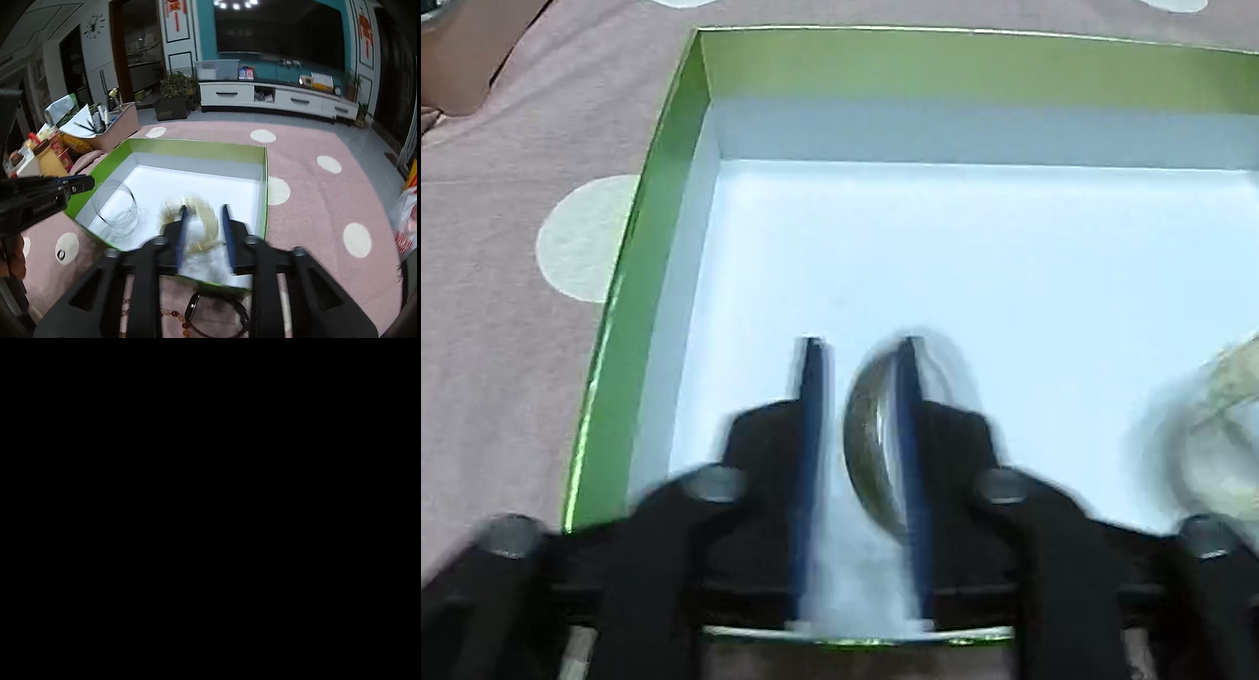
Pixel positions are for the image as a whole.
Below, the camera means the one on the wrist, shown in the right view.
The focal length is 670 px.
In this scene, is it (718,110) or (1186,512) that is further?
(718,110)

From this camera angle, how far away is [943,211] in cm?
27.1

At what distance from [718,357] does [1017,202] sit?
0.14m

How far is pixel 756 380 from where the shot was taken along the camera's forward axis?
9.23 inches

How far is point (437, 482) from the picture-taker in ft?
0.70

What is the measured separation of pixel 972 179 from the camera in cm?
27.9

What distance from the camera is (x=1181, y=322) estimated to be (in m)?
0.24

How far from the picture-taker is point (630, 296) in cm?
18.0

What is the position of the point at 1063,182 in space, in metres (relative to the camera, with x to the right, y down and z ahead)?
(0.100, -0.068, 0.278)

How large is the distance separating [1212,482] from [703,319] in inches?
7.64

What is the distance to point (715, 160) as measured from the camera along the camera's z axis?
0.894 ft

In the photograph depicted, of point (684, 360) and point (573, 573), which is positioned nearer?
point (573, 573)

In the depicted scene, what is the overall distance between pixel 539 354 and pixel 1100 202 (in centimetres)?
24.2

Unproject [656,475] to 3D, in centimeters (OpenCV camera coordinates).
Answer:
(-5.7, 4.5, 20.2)

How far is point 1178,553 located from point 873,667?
14.4 centimetres

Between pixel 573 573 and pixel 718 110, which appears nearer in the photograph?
pixel 573 573

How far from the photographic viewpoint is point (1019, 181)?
27.9 cm

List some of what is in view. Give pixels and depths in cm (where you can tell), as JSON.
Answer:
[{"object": "silver bangle", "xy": [879, 433]}, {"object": "pen tray", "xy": [466, 10], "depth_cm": 27.5}, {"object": "green box", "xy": [1006, 49], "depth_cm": 22.7}]
